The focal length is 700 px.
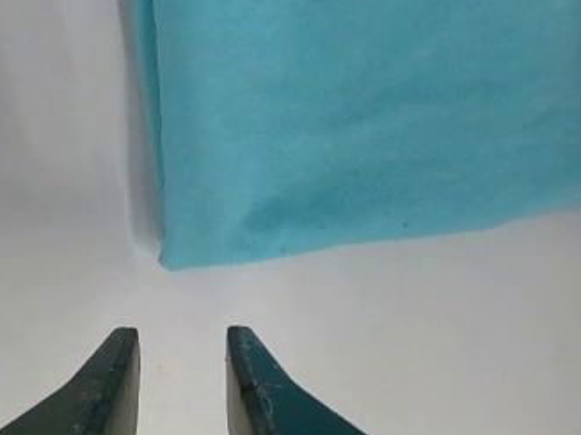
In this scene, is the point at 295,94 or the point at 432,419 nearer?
the point at 295,94

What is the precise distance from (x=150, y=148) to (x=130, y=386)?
0.074m

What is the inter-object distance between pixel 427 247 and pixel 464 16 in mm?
68

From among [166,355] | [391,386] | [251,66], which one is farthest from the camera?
[391,386]

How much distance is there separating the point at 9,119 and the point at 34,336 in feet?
0.195

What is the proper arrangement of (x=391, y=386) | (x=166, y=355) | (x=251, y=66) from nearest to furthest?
(x=251, y=66)
(x=166, y=355)
(x=391, y=386)

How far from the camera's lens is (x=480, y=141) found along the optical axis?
18.7 centimetres

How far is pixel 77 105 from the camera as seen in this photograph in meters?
0.164

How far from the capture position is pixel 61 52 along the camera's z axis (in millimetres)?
159

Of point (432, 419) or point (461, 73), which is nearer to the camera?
point (461, 73)

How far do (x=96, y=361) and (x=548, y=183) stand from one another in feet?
0.448

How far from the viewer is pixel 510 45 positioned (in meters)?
0.181

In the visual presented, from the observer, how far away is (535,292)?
0.767 feet

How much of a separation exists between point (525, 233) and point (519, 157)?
0.041 metres

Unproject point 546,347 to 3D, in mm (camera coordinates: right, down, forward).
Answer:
(86, 45, 243)

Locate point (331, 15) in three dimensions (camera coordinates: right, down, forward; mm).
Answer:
(9, -49, 171)

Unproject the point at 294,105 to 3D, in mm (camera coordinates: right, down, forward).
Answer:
(0, -28, 175)

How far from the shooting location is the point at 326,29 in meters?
0.171

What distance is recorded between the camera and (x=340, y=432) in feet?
0.287

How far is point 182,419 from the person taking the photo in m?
0.202

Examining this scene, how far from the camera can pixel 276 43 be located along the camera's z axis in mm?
169

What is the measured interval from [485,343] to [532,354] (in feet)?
0.065

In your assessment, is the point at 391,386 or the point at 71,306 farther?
the point at 391,386
